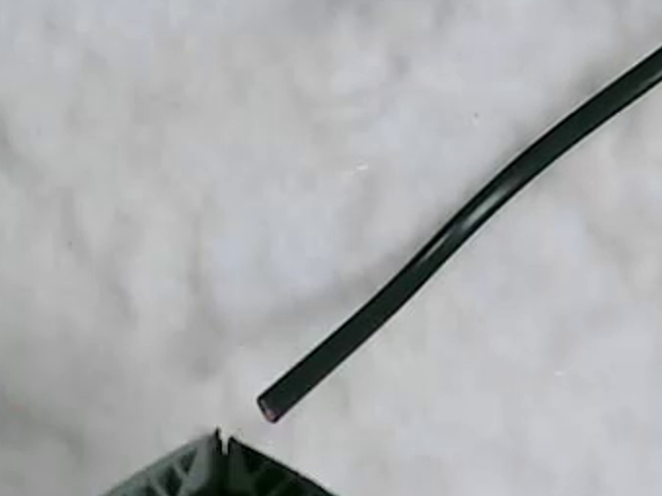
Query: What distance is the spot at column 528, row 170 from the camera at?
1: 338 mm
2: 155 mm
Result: 2
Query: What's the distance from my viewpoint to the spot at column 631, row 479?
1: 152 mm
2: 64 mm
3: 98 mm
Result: 1
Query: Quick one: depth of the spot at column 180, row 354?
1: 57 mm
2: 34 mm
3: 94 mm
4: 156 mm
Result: 4
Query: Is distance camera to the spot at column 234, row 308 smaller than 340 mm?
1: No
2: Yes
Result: 2
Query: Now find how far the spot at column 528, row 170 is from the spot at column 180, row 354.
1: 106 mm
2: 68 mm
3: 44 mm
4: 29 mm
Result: 2
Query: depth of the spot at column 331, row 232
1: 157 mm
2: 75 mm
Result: 1
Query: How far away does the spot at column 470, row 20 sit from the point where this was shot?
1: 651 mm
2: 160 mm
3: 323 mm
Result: 2
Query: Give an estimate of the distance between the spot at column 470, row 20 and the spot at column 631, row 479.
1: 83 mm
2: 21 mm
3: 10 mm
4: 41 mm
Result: 1
